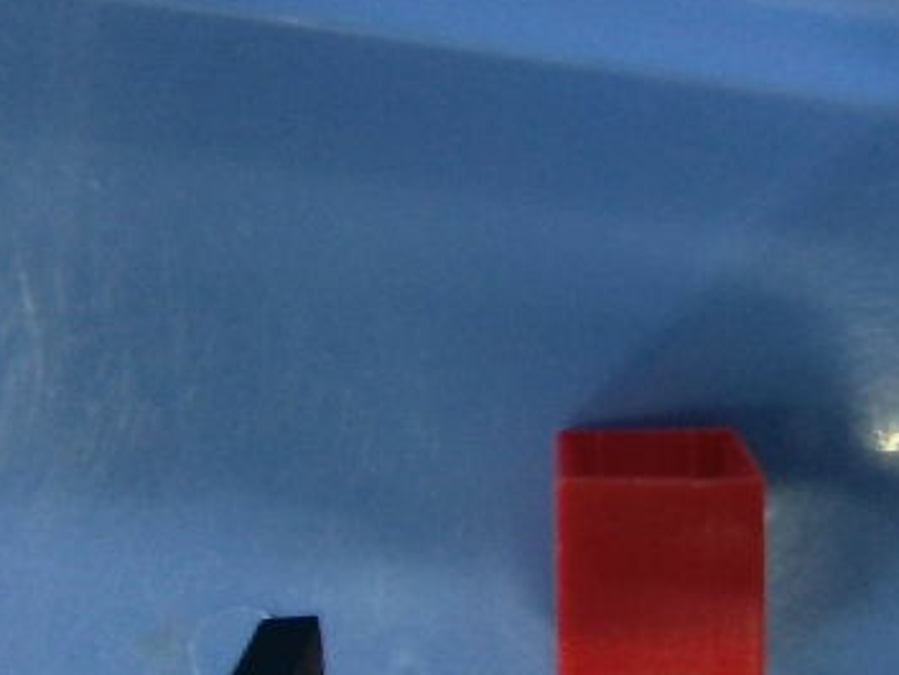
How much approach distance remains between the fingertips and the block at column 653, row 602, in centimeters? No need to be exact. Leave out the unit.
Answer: 1
